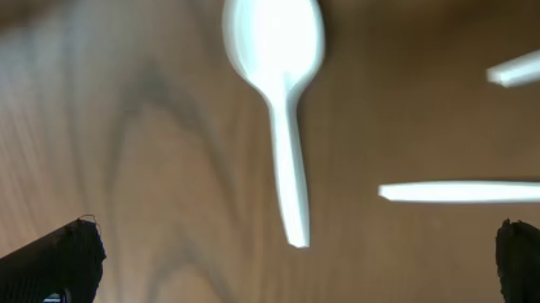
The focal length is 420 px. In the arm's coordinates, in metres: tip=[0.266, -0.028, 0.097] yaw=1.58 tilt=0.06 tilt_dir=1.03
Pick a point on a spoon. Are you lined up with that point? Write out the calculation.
Spoon: at (272, 25)
Going straight down, the gripper lands at: (279, 57)
Gap right in the picture ≈ -0.003 m
Gap up in the picture ≈ 0.014 m
Picture right, in the arm's axes = (cos(yaw), sin(yaw)) = (cos(1.58), sin(1.58)) = (-0.009, 1.000)
Picture up, in the arm's axes = (-sin(yaw), cos(yaw)) = (-1.000, -0.009)
Move = gap right · picture right + gap up · picture up = -0.003 · (-0.009, 1.000) + 0.014 · (-1.000, -0.009) = (-0.014, -0.003) m
Target = tip + move = (0.266, -0.028) + (-0.014, -0.003) = (0.252, -0.031) m
Length of the move = √((-0.014)² + (-0.003)²) = 0.014 m
Lined up (within 0.02 m)? 0.014 < 0.02, so yes
